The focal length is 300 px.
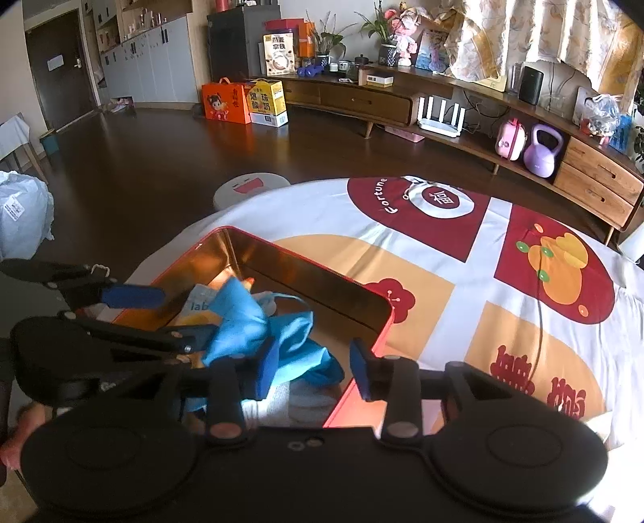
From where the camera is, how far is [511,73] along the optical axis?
1070 millimetres

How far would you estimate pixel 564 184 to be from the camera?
105.5 cm

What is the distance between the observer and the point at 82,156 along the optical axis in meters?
2.07

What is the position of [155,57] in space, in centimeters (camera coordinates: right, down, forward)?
(-161.3, -219.6, 210.8)

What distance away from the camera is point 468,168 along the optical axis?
145.8 centimetres

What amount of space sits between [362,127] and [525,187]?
108.6cm

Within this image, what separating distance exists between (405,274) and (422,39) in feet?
5.72

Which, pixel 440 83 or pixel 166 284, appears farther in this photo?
pixel 440 83

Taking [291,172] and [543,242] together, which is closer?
[543,242]

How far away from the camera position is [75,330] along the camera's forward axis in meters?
0.10

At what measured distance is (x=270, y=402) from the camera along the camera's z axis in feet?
0.57

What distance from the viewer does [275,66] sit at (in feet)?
5.43

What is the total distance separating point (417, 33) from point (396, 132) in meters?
0.68

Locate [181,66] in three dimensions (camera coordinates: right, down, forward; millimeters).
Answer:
(-1209, -1880, 2036)

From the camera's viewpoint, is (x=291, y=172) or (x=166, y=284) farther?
(x=291, y=172)

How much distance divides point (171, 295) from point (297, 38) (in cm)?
215.6

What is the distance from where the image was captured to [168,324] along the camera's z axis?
10.19 inches

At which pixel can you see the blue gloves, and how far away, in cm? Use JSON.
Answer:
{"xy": [242, 322], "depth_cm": 19.9}
